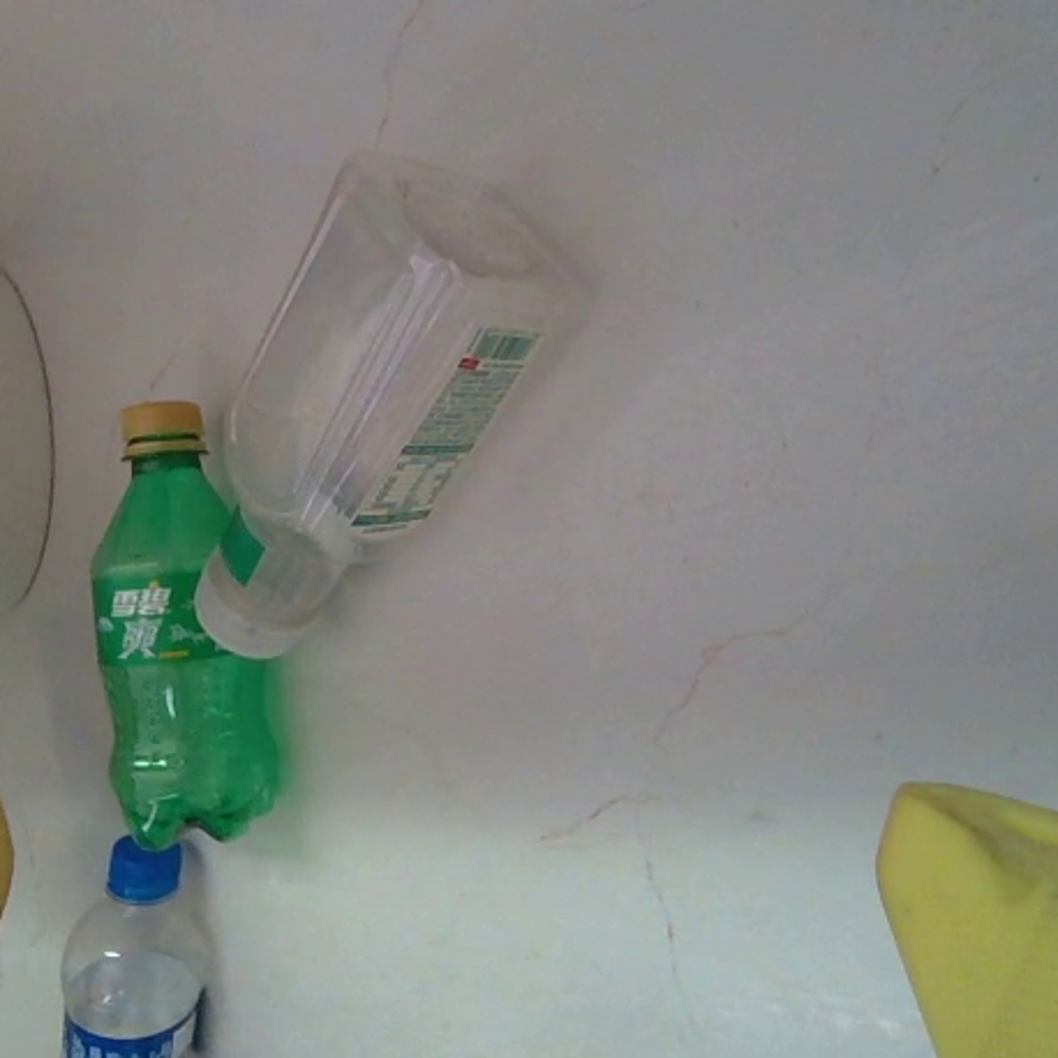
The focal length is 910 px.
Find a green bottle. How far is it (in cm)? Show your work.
Position in the image: (192, 763)
Edge pixels: (159, 404), (201, 827)
Size in the image = sqrt((201 - 159)**2 + (827 - 404)**2) = 425 px
Real size ~ 15.5 cm
Distance from the camera = focal length * real size / size in the image = 910 * 15.5 / 425 = 33.2 cm
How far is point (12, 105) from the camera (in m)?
0.50
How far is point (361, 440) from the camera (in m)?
0.23
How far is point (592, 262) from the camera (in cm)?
24.0
